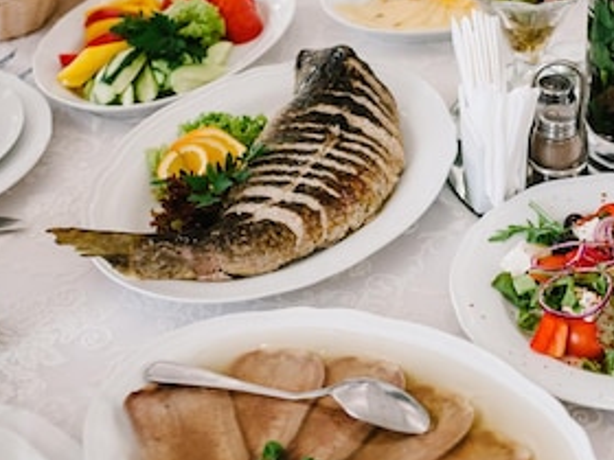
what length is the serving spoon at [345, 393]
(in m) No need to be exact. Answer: 0.2 metres.
